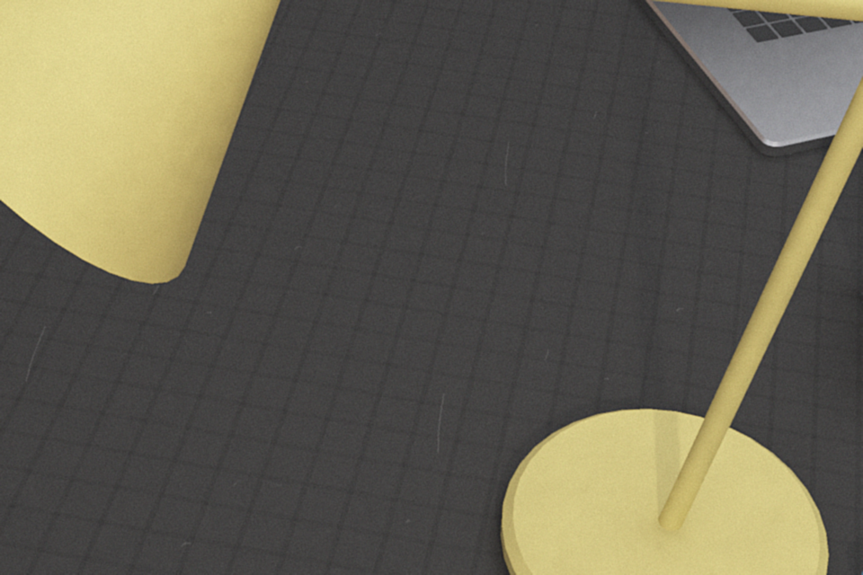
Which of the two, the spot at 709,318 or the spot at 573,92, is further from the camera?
The spot at 573,92

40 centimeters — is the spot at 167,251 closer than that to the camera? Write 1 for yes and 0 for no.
0

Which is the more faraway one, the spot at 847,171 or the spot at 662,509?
The spot at 662,509

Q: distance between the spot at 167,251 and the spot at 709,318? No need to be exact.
49 centimeters

